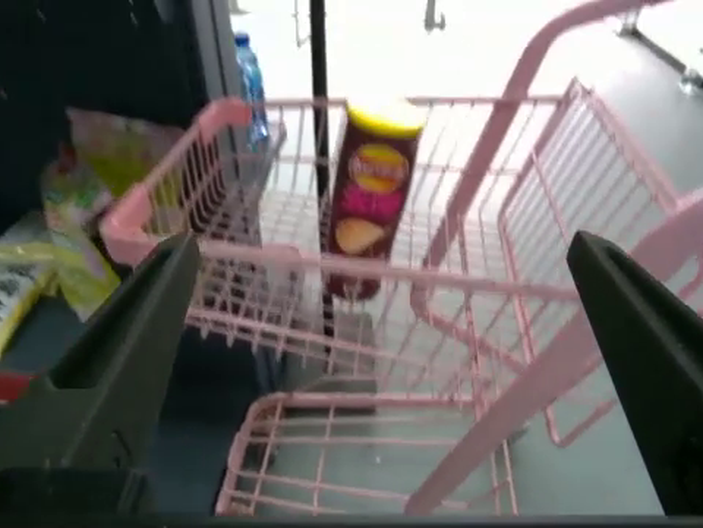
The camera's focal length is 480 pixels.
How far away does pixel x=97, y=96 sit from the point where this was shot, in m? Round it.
Approximately 0.61m
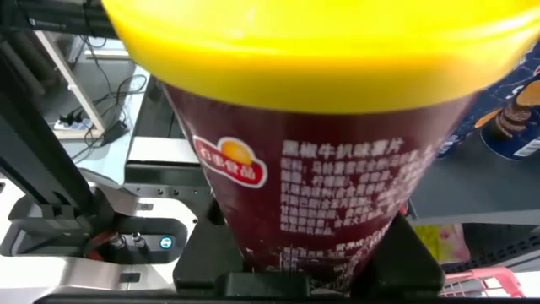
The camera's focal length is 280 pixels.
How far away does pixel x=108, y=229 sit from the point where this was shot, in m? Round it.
Approximately 0.34m
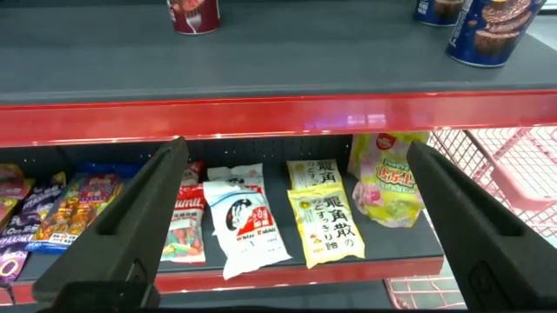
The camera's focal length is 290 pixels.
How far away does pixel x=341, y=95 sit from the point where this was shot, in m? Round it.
Approximately 0.28m
